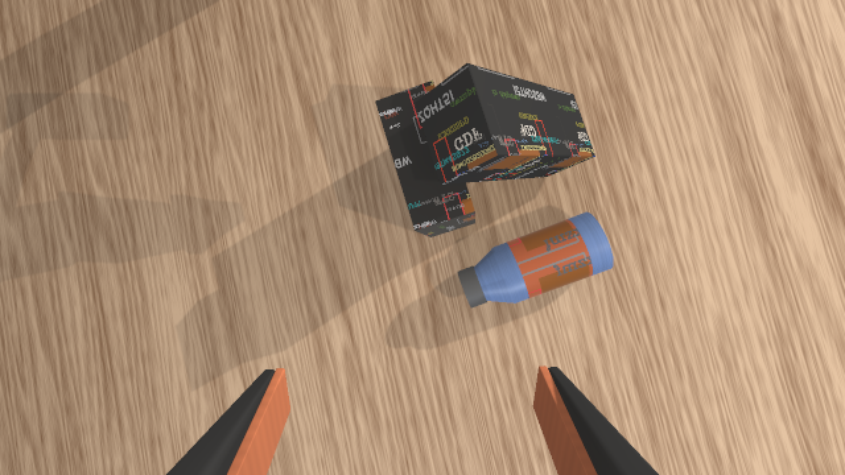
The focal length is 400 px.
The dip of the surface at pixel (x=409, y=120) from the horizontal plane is 0°.
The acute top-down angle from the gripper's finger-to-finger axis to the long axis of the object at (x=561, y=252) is 21°.
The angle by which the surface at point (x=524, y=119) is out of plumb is 37°.
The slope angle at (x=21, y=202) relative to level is 0°.
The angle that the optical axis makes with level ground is 82°.
